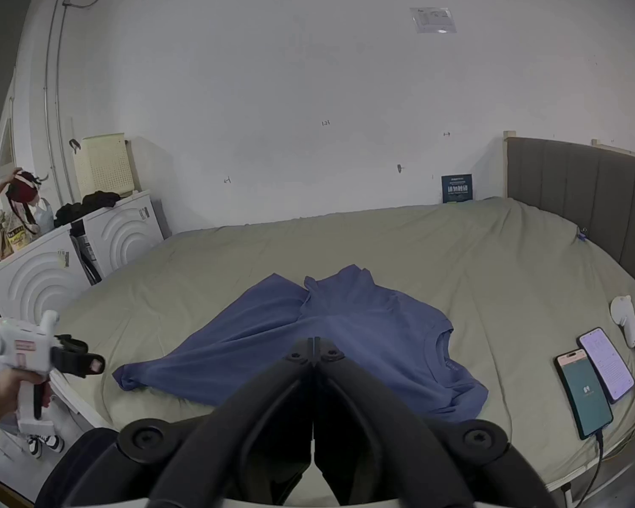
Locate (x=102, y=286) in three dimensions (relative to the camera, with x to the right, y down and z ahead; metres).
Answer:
(-1.000, 0.172, 0.825)

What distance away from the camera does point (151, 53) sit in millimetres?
1006

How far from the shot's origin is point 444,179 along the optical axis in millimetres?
1114

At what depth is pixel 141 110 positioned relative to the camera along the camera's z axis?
48.00 inches

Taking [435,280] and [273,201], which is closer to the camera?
[435,280]

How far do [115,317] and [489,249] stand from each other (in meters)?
1.17

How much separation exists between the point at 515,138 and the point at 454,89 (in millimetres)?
389

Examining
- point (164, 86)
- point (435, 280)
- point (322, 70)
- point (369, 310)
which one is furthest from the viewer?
point (164, 86)

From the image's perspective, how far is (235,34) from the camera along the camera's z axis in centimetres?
92.8

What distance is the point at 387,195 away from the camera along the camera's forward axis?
121.2cm

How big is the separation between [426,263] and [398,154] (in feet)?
2.42

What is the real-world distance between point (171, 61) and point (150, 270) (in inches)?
53.11

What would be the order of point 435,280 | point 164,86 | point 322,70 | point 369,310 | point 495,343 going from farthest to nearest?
point 164,86 > point 322,70 > point 435,280 > point 369,310 > point 495,343

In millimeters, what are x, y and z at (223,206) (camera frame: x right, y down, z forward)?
(-590, -298, 1424)

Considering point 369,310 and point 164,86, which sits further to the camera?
point 164,86

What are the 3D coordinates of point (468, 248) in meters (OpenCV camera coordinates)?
(0.442, -0.012, 0.619)

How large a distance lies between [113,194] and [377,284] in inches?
60.85

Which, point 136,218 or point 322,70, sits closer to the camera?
point 322,70

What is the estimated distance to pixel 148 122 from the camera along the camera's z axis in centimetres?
125.0

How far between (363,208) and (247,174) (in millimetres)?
684

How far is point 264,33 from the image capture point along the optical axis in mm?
914

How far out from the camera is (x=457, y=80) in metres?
0.87

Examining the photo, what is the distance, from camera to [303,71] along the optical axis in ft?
3.27
